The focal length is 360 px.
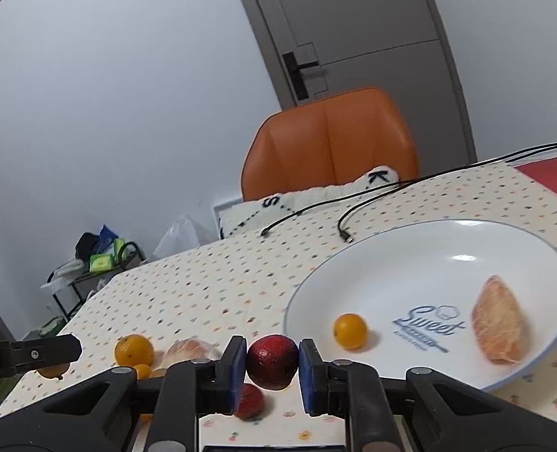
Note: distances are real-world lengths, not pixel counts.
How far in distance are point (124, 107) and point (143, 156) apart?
292mm

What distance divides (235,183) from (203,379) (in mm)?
1771

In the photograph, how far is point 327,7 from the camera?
1493 millimetres

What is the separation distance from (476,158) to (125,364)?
72.31 inches

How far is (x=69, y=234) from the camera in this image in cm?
200.7

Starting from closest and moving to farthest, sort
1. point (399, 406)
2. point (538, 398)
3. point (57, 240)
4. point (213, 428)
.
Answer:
point (399, 406), point (538, 398), point (213, 428), point (57, 240)

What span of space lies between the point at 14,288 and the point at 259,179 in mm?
2358

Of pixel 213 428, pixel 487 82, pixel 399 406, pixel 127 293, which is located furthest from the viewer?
pixel 487 82

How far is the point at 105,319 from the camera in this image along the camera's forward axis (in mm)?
466

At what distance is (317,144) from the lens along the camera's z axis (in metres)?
0.950

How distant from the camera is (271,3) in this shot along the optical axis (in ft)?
4.928

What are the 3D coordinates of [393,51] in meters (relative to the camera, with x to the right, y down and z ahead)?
(0.540, -0.843, 1.540)

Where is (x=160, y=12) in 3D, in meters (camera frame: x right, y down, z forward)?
(-0.584, -1.089, 1.549)

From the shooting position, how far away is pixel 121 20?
5.127 ft

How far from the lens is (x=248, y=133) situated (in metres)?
1.748

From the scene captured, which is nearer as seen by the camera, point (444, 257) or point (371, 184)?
point (444, 257)

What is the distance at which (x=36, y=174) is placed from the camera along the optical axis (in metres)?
1.881

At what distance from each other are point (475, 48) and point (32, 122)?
2339 millimetres

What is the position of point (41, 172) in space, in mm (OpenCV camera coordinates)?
(-1435, -358, 1876)

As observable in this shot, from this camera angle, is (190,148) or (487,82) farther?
(190,148)

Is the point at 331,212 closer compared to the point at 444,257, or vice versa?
the point at 444,257

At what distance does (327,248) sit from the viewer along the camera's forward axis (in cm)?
43.8

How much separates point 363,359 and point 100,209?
6.645 feet
